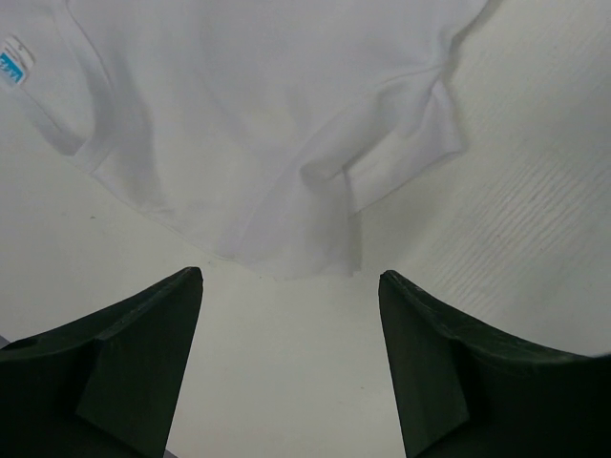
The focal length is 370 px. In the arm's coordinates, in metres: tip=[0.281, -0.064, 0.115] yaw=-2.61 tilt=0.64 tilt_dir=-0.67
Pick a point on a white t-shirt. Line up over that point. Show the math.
White t-shirt: pixel (246, 121)
Spot straight below the gripper: (333, 219)
Error right in the image ≈ -0.056 m
Error up in the image ≈ 0.060 m
Image right, in the arm's axes = (cos(yaw), sin(yaw)) = (cos(-2.61), sin(-2.61)) = (-0.862, -0.507)
Image up, in the arm's axes = (-sin(yaw), cos(yaw)) = (0.507, -0.862)
Move = error right * image right + error up * image up = -0.056 * (-0.862, -0.507) + 0.060 * (0.507, -0.862) = (0.079, -0.023) m
Goal = tip + move = (0.281, -0.064) + (0.079, -0.023) = (0.360, -0.087) m
Distance to move = sqrt(0.079^2 + (-0.023)^2) = 0.082 m
Lined up to begin with (within 0.02 m)? 0.082 >= 0.02, so no
